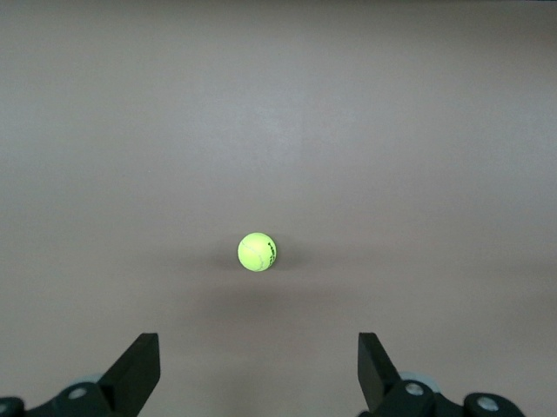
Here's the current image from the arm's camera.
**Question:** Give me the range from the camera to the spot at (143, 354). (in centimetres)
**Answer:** 13.5 cm, roughly.

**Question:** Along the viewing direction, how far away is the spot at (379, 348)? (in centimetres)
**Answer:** The depth is 13.4 cm.

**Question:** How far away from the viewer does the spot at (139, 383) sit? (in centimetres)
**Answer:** That's 13.1 cm.

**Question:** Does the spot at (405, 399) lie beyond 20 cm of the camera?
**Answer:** no

